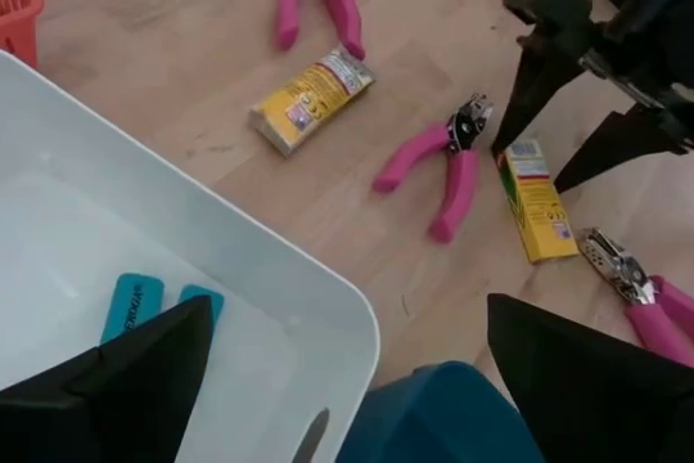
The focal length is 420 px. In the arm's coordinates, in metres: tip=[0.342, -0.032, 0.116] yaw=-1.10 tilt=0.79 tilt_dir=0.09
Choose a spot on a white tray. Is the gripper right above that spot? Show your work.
White tray: at (318, 309)
Going straight down, the gripper lands at: (244, 352)
Gap right in the image ≈ 0.022 m
Gap up in the image ≈ 0.015 m
Image right, in the arm's axes = (cos(yaw), sin(yaw)) = (cos(-1.10), sin(-1.10)) = (0.454, -0.891)
Image up, in the arm's axes = (-sin(yaw), cos(yaw)) = (0.891, 0.454)
Move = gap right × image right + gap up × image up = 0.022 × (0.454, -0.891) + 0.015 × (0.891, 0.454) = (0.023, -0.013) m
New position = tip + move = (0.342, -0.032) + (0.023, -0.013) = (0.365, -0.045) m
Length of the move = √(0.023² + (-0.013)²) = 0.026 m
Lined up (within 0.02 m)? 0.026 ≥ 0.02, so no
